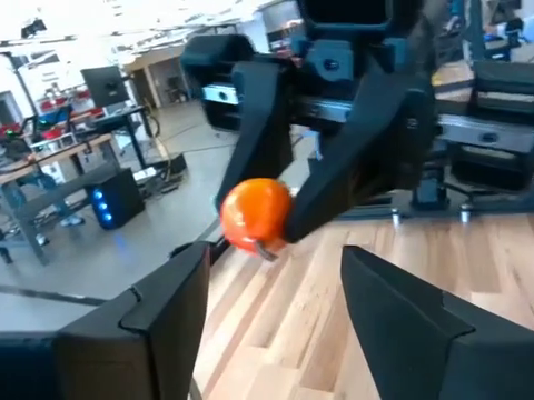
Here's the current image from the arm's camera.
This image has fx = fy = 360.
What's the left-right separation from the fingertips to the small orange fruit? Answer in a sentence.

Measured sideways from the fingers, the position of the small orange fruit is 0.7 cm left.

Distance the end effector must still advance to draw level with the small orange fruit? Answer in a sentence.

Looking down the gripper's axis, the fingertips are behind the small orange fruit by 2.6 cm.

What up/down adjustment of the end effector, in its own frame, centers it on the small orange fruit? Answer in a sentence.

On the wrist cam picture, the small orange fruit is away from where the fingers aim, vertically, by 1.1 cm up.

